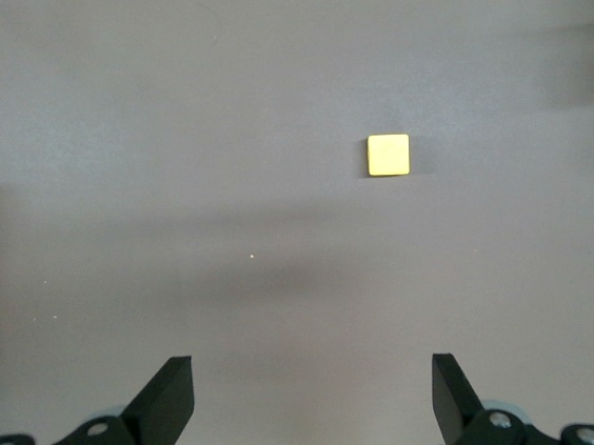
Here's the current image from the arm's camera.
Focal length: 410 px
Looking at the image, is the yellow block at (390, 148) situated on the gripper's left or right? Right
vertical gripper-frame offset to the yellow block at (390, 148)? Up: 100 mm
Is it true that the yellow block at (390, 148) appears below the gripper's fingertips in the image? No
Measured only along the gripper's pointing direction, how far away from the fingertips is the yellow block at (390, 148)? Around 352 mm
